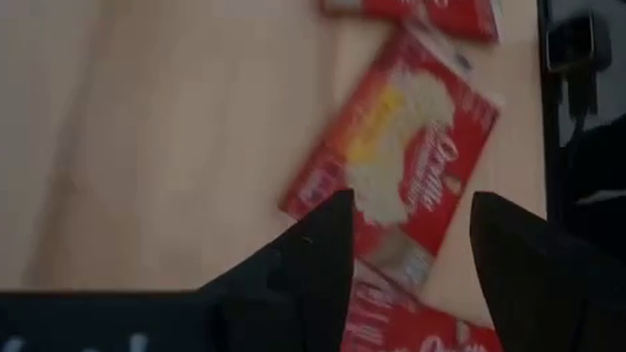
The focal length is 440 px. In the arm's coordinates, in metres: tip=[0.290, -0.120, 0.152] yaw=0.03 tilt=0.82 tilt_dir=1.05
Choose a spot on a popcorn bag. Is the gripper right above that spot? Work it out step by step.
Popcorn bag: at (399, 146)
Where the gripper would land: (256, 249)
Offset right in the picture ~ 0.085 m
Offset up in the picture ~ 0.068 m
Picture right, in the arm's axes = (cos(yaw), sin(yaw)) = (cos(0.03), sin(0.03)) = (1.000, 0.030)
Picture up, in the arm's axes = (-sin(yaw), cos(yaw)) = (-0.030, 1.000)
Move = offset right * picture right + offset up * picture up = 0.085 * (1.000, 0.030) + 0.068 * (-0.030, 1.000) = (0.083, 0.071) m
Target = tip + move = (0.290, -0.120) + (0.083, 0.071) = (0.373, -0.049) m
Length of the move = sqrt(0.083**2 + 0.071**2) = 0.109 m
Lined up (within 0.02 m)? 0.109 >= 0.02, so no
